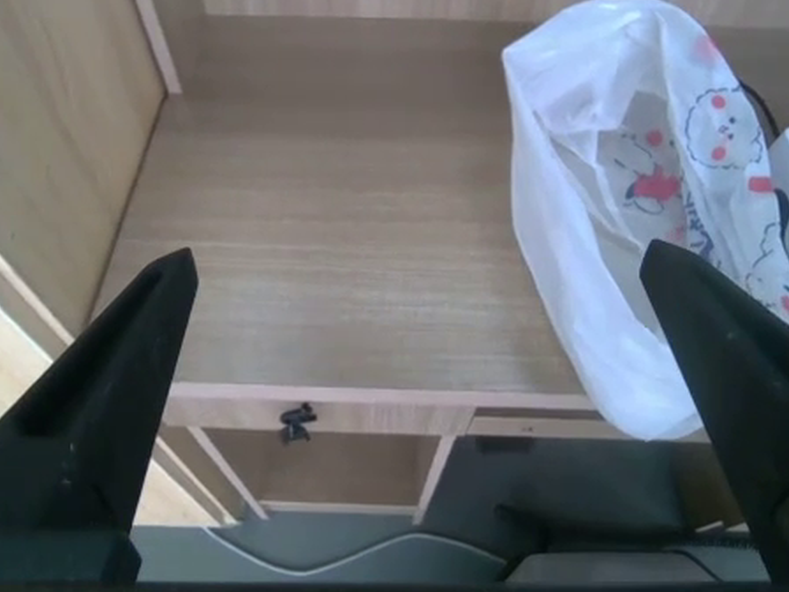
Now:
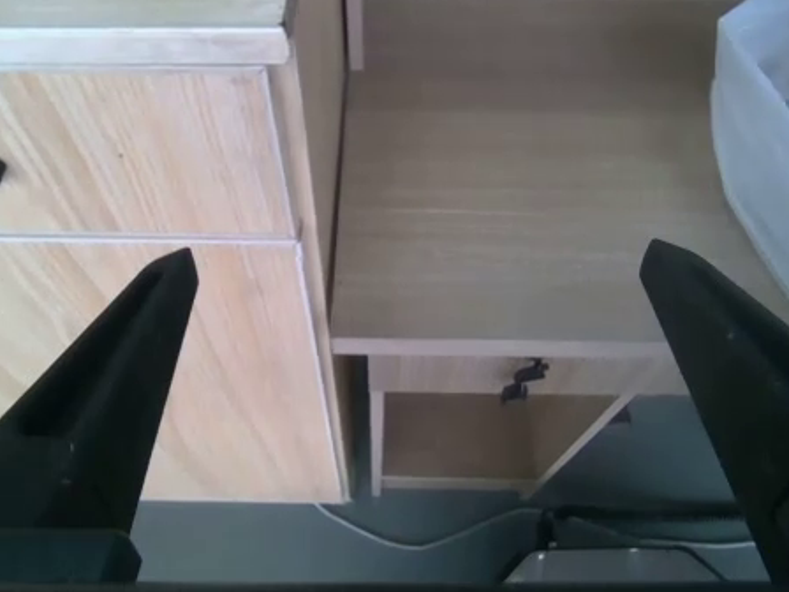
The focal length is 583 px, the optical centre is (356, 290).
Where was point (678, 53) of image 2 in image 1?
hidden
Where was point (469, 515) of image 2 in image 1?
[359, 540]
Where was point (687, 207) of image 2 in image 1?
[480, 243]
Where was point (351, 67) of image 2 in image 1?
[168, 90]
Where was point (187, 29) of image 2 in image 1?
out of view
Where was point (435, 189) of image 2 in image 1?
[222, 220]
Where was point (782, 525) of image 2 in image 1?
on the gripper
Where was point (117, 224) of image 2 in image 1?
out of view
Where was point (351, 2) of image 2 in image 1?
[149, 26]
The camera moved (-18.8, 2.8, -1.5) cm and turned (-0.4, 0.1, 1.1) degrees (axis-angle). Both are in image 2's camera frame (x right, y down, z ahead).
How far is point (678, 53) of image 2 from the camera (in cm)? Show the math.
In image 1: hidden, so can't triangulate
Estimated depth ≈ 62.1 cm
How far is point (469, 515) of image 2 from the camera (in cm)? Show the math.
In image 1: (359, 540)
Lens distortion: small
Without the rotation = (359, 540) rotated by (0.4, -0.1, -1.1) degrees = (363, 535)
Disparity in x = 363 - 469 = -106 px
Pixels from centre = 363 - 356 = 7 px
Depth = (focal length · move right - pixels from centre · move ahead) / disparity = (583 · (-18.8) - 7 · (-1.5)) / (-106) = (-10960.4 - (-10.5)) / (-106) = -10949.9 / (-106) = 103.3 cm
